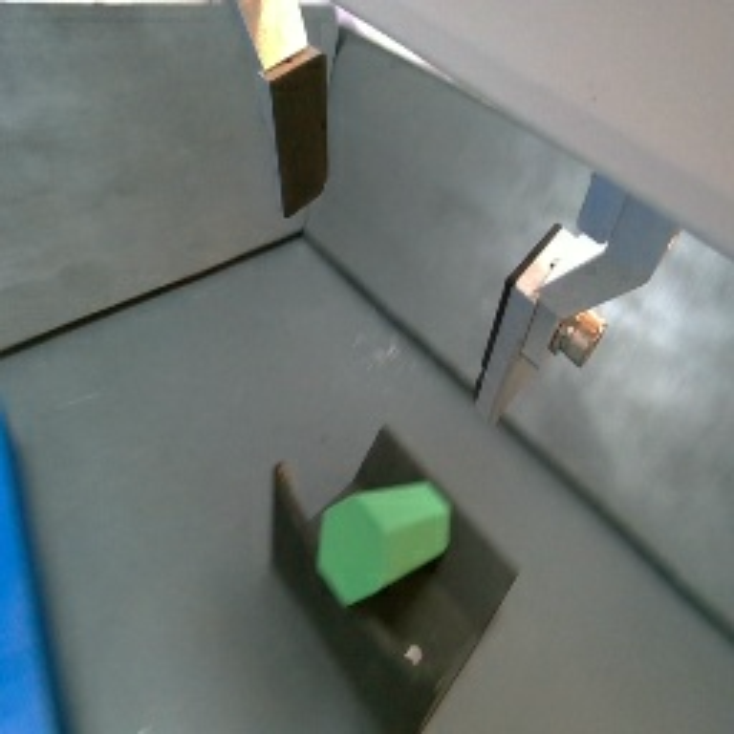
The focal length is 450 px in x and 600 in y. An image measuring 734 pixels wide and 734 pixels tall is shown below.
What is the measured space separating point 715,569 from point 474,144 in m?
0.35

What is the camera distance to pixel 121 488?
31.5cm

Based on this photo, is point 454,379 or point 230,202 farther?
point 230,202

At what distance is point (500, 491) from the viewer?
0.37m

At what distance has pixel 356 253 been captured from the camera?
507 mm

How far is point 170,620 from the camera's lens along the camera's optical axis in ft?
0.88

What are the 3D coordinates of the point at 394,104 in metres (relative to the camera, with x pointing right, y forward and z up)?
(0.042, 0.526, 0.235)

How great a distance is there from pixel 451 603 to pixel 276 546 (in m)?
0.12

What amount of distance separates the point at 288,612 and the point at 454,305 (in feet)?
0.89

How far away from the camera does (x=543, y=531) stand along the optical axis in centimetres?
35.0

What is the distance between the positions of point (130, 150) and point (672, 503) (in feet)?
1.73

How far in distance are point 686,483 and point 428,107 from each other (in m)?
0.37

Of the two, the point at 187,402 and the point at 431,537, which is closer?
the point at 431,537

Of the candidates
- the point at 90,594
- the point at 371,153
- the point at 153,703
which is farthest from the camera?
the point at 371,153

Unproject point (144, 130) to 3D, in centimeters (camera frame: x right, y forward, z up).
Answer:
(-21.0, 43.7, 17.7)

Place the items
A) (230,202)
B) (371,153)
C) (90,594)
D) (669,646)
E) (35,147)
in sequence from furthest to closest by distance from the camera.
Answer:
1. (371,153)
2. (230,202)
3. (35,147)
4. (669,646)
5. (90,594)

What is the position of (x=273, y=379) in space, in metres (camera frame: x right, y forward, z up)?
(-0.075, 0.402, -0.007)

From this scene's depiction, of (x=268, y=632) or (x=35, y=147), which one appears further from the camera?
(x=35, y=147)

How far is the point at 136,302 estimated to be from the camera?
43.4cm

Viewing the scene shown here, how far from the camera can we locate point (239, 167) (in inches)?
19.56

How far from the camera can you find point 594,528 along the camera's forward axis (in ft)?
1.18

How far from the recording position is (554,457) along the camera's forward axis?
0.39 m

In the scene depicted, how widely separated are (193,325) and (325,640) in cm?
26.0
